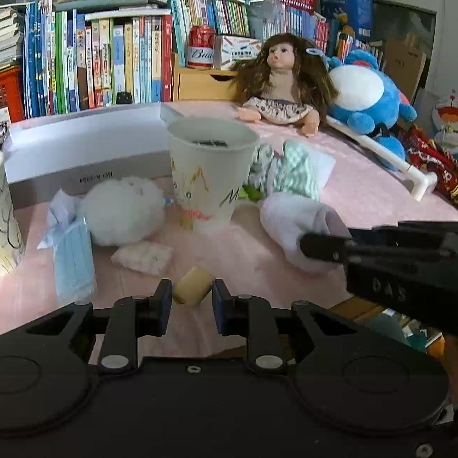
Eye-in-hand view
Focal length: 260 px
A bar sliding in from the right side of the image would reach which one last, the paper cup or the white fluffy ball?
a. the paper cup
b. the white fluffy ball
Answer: b
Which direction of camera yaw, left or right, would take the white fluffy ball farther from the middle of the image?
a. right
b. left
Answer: a
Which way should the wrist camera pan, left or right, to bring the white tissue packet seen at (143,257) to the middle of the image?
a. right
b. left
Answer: b
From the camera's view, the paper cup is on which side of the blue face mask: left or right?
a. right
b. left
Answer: a
